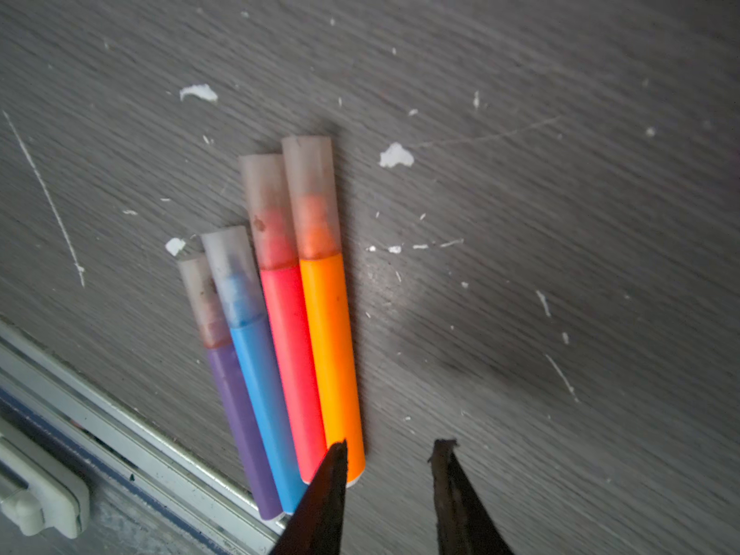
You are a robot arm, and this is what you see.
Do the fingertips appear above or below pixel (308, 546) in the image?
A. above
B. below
A.
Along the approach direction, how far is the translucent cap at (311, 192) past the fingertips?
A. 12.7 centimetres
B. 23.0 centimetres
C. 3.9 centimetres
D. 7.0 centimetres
C.
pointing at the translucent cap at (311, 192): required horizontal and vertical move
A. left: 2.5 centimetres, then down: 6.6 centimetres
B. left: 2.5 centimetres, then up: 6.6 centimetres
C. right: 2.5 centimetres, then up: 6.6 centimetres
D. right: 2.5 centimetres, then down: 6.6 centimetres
B.
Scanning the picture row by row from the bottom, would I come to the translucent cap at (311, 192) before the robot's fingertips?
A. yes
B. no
B.
